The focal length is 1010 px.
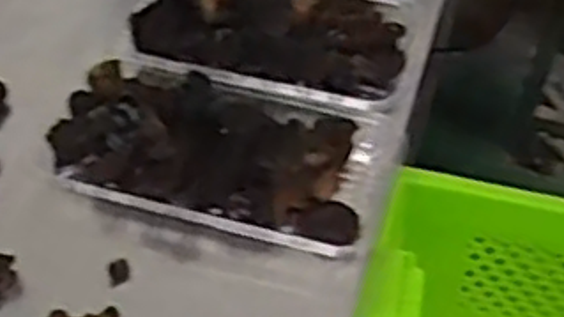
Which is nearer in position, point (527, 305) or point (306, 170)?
point (306, 170)

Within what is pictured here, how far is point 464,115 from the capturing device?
174.5cm

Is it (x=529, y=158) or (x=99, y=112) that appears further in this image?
(x=529, y=158)

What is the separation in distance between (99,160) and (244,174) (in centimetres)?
9.7

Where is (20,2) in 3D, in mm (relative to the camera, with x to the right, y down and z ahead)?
(-213, -127, 825)

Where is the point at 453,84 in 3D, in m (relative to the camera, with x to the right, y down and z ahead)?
(0.291, -0.126, 1.720)

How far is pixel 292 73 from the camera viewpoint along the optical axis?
0.723 metres

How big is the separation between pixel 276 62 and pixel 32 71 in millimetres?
186

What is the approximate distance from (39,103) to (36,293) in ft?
0.547

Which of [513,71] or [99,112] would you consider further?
[513,71]

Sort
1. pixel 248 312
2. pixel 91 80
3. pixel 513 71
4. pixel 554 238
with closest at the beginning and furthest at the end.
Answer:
1. pixel 248 312
2. pixel 91 80
3. pixel 554 238
4. pixel 513 71

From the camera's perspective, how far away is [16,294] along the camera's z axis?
2.024 ft

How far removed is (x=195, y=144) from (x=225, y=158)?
23mm

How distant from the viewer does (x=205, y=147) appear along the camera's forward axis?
0.642 meters

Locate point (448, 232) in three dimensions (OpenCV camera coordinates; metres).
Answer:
(0.136, 0.061, 0.823)

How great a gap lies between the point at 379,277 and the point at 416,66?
0.521ft

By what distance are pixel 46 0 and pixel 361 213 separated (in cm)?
34.3

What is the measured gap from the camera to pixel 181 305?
0.609m

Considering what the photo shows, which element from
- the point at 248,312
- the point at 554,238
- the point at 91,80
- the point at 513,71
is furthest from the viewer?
the point at 513,71

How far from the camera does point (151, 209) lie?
64.0 centimetres

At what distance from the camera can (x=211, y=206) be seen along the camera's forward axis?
2.123 feet

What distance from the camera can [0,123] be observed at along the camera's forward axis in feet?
2.389

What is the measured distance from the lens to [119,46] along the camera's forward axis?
0.770 meters
